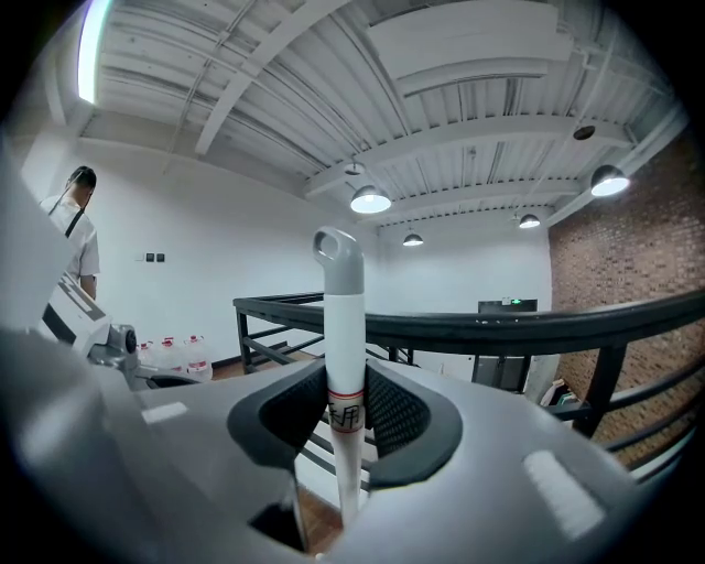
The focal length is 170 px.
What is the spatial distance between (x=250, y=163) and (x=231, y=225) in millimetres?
1021

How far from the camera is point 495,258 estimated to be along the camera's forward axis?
13.364 ft

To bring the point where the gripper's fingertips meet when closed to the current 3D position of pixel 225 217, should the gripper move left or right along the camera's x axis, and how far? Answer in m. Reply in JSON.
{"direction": "left", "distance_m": 1.610}

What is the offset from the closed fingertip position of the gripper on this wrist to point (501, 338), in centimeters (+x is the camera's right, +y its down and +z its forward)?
(27.6, 5.5, 11.9)

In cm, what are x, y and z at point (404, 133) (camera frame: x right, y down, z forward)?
(75.4, -199.5, 182.3)

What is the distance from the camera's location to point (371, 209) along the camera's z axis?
7.050 ft

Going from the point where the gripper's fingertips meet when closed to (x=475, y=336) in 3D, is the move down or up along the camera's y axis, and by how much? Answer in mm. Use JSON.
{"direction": "down", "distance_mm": 54}

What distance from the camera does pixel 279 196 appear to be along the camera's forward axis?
96.61 inches

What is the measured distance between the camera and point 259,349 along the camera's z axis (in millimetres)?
718

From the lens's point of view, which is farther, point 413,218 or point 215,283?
point 413,218

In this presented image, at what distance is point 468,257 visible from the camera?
14.750 feet

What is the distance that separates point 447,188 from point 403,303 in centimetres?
373.2

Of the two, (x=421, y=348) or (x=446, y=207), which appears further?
(x=446, y=207)

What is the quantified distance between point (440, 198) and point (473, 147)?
153.2 centimetres

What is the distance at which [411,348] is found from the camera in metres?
0.332

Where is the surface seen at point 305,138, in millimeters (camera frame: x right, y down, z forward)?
(-623, -1951, 1887)

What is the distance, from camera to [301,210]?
285.3 centimetres

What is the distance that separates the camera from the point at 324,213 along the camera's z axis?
3366mm

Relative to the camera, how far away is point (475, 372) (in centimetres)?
433.2

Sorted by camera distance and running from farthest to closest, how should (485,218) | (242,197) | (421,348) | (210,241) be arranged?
(485,218) > (242,197) > (210,241) > (421,348)

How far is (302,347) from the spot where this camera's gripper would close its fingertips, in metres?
1.287

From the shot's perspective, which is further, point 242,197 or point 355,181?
point 355,181

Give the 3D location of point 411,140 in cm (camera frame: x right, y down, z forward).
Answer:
(82.0, -184.7, 179.1)

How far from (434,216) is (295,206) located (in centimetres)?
443.3

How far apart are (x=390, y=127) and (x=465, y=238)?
166.09 inches

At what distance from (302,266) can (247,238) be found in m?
1.067

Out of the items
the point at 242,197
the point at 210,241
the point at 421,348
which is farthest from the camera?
the point at 242,197
